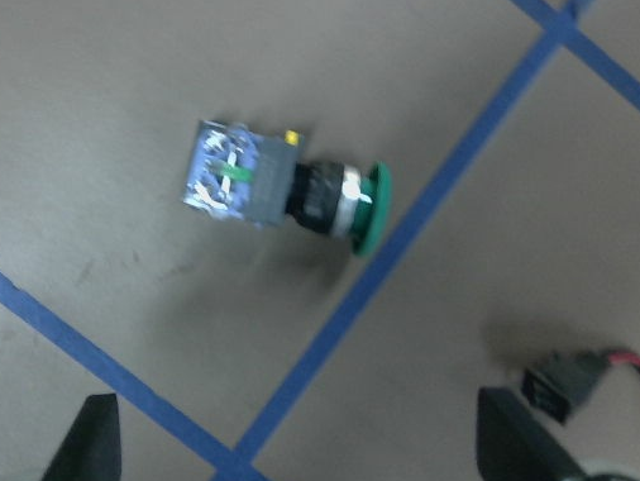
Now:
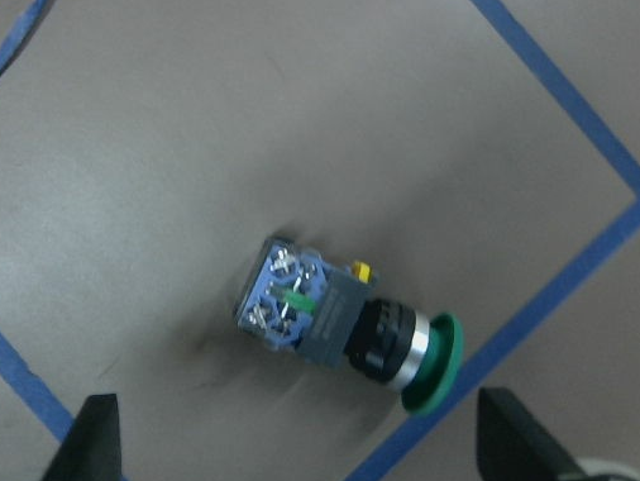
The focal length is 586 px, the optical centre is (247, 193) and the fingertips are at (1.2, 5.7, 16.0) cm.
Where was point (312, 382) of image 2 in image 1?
[272, 251]
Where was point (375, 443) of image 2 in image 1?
[339, 295]
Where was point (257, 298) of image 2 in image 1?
[197, 176]
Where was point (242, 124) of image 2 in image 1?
[159, 29]
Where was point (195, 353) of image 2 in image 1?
[162, 243]
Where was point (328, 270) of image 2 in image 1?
[257, 140]
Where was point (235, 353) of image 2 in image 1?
[199, 236]
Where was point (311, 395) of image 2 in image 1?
[275, 261]
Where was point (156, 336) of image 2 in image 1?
[122, 234]
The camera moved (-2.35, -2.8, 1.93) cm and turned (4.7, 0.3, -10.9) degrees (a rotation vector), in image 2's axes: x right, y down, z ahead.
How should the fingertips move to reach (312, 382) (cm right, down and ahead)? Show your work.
Same point in image 1: (272, 251)
Lens distortion: small
With the camera's turn undone = (272, 251) rotated by (-4.7, -0.3, 10.9) degrees = (253, 303)
Disparity in y = 303 − 382 = -79 px
Pixels from centre = 303 − 193 = 110 px
Depth = (focal length × move down − pixels from centre × move ahead) / disparity = (586 × (-2.8) − 110 × 1.93) / (-79) = (-1640.8 − 212.3) / (-79) = -1853.1 / (-79) = 23.5 cm
Right of the camera = (x − centre x) × depth / focal length = (312 − 247) × 23.5 / 586 = 2.6 cm
Down from the camera = (y − centre y) × depth / focal length = (382 − 193) × 23.5 / 586 = 7.6 cm
Offset = (right, down, depth) − fingertips = (2.6, 7.6, 23.5) − (1.2, 5.7, 16.0) = (1.4, 1.9, 7.5) cm
Would closing now pinch that exact spot? no
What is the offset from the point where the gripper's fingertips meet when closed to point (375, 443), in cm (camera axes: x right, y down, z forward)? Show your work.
Same point in image 1: (339, 295)
Lens distortion: small
With the camera's turn undone = (339, 295) rotated by (-4.7, -0.3, 10.9) degrees = (312, 361)
Disparity in y = 361 − 443 = -82 px
Pixels from centre = 361 − 193 = 168 px
Depth = (focal length × move down − pixels from centre × move ahead) / disparity = (586 × (-2.8) − 168 × 1.93) / (-82) = (-1640.8 − 324.24) / (-82) = -1965.04 / (-82) = 24.0 cm
Right of the camera = (x − centre x) × depth / focal length = (375 − 247) × 24.0 / 586 = 5.2 cm
Down from the camera = (y − centre y) × depth / focal length = (443 − 193) × 24.0 / 586 = 10.2 cm
Offset = (right, down, depth) − fingertips = (5.2, 10.2, 24.0) − (1.2, 5.7, 16.0) = (4.0, 4.5, 8.0) cm
Would closing now pinch that exact spot? no
